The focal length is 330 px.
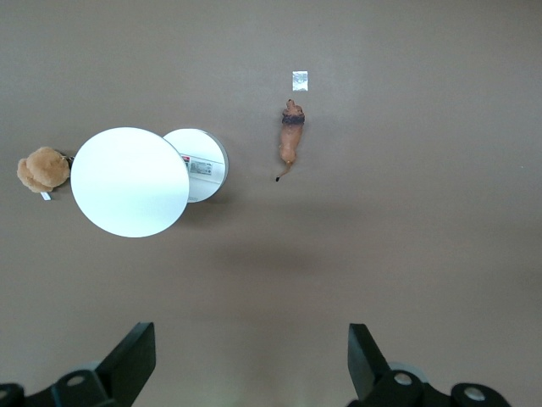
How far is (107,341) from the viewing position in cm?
62.9

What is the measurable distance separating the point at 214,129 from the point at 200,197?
0.374ft

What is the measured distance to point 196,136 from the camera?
0.509m

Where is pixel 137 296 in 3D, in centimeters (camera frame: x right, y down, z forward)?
(-25.3, 16.5, 60.7)

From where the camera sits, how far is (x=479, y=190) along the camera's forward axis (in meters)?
0.558

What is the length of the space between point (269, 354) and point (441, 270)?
1.176ft

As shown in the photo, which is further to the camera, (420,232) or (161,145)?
(420,232)

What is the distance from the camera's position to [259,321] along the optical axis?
0.617m

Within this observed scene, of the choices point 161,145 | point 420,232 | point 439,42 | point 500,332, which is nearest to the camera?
point 161,145

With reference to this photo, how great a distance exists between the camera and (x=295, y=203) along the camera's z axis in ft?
1.856

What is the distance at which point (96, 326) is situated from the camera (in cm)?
62.2

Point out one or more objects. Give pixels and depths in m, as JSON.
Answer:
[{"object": "white round-topped stand", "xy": [129, 181], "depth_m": 0.340}, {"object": "tan plush", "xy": [41, 169], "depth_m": 0.514}]

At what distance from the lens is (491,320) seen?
0.612 metres

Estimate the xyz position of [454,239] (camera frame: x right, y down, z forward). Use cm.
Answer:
(32.0, 5.7, 57.8)

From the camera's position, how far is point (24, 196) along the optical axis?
566mm

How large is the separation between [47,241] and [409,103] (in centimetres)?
66.9

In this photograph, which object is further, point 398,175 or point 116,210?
point 398,175

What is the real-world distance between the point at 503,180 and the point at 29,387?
0.974 metres
